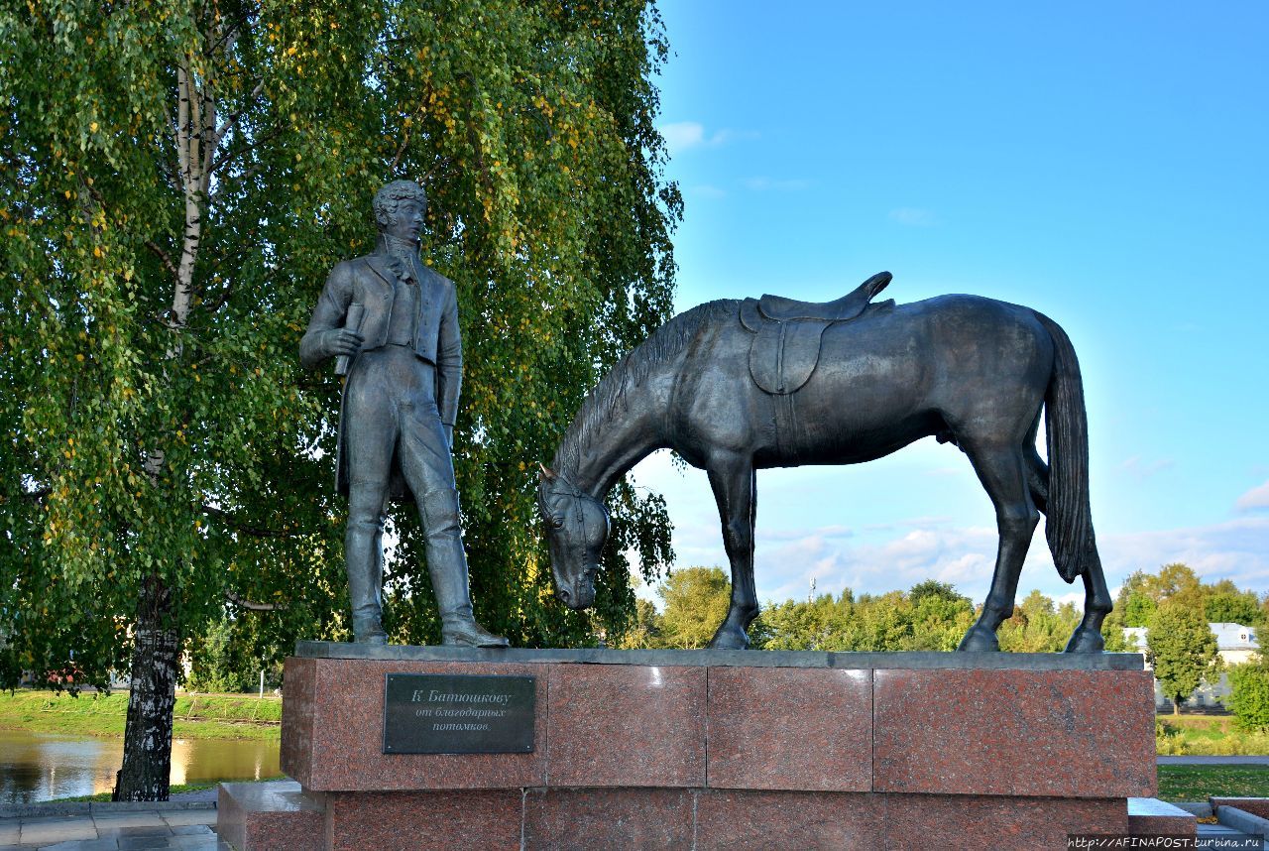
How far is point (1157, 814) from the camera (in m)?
6.621
